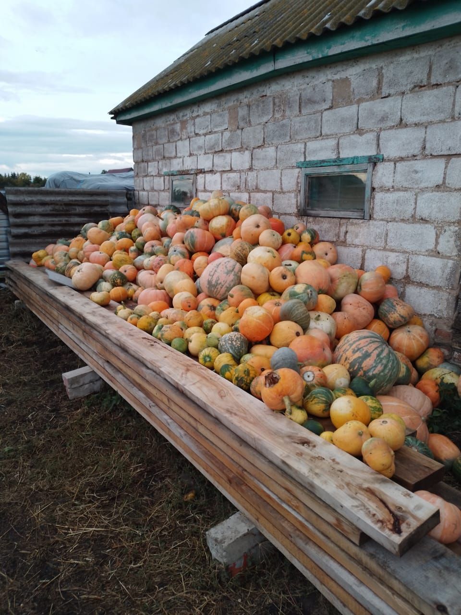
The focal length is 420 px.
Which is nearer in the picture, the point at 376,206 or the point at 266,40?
the point at 376,206

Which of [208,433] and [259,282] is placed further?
[259,282]

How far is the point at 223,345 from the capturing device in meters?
3.47

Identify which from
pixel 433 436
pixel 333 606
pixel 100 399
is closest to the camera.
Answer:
pixel 333 606

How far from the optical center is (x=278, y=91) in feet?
18.1

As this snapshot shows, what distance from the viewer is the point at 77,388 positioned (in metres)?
4.95

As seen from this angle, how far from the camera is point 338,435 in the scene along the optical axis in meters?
2.35

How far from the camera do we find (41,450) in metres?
4.00

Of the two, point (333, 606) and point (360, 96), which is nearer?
point (333, 606)

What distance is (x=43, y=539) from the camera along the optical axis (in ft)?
9.77

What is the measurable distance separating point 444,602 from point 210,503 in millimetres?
2002

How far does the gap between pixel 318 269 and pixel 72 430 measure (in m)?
2.99

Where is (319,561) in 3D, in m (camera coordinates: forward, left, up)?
(2.04, -0.44, -1.25)

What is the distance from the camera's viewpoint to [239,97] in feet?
20.3

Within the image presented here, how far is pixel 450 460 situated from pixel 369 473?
1.45 meters

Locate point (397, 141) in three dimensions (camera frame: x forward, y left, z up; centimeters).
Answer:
(427, -171, 170)

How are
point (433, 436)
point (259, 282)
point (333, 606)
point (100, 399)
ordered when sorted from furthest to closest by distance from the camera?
point (100, 399)
point (259, 282)
point (433, 436)
point (333, 606)

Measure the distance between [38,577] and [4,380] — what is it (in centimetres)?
335

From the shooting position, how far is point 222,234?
546cm

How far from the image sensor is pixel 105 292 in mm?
5215

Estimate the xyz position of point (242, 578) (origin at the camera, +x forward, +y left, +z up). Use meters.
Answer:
(2.62, -0.07, -1.70)

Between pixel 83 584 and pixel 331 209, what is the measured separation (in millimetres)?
4445

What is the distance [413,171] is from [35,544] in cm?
459
